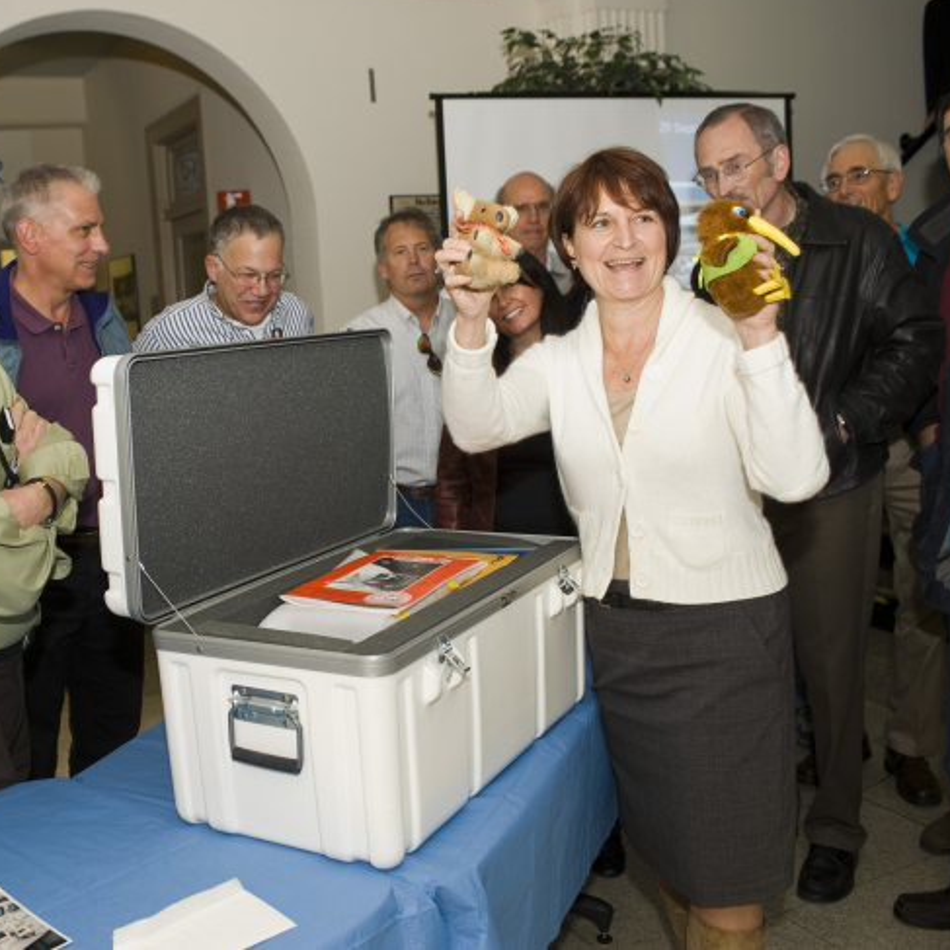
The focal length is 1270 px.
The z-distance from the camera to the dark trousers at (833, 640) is 8.7ft.
